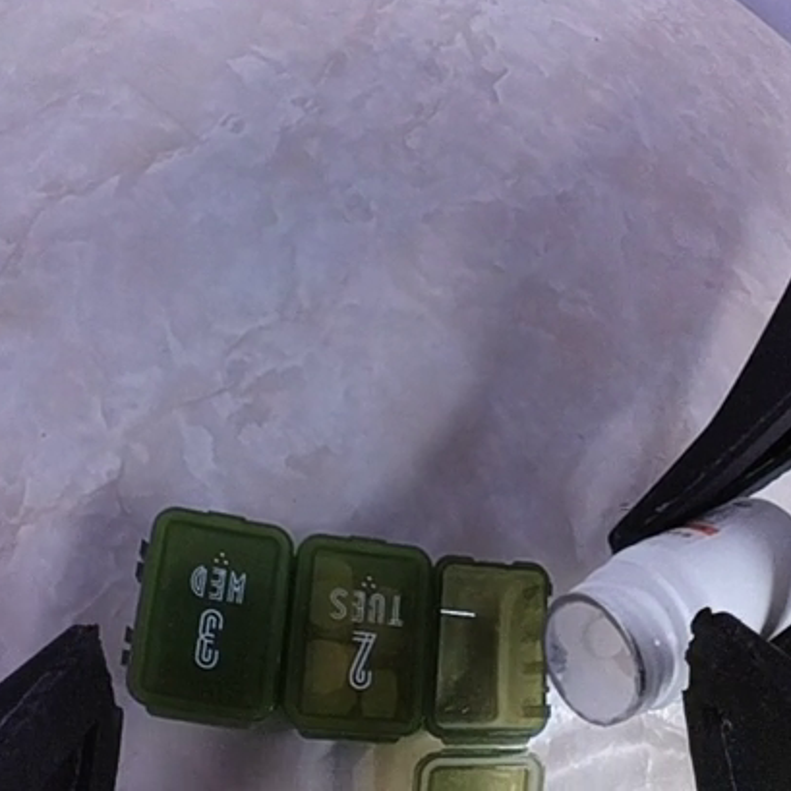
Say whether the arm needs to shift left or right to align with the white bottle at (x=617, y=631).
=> right
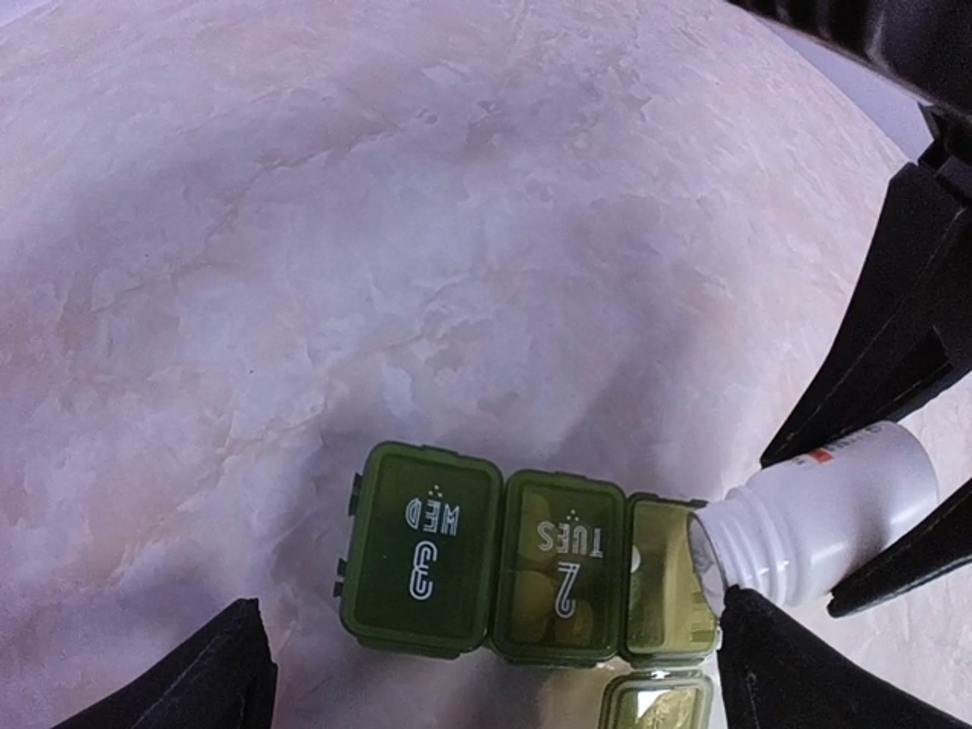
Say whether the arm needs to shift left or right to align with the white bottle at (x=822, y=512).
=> right
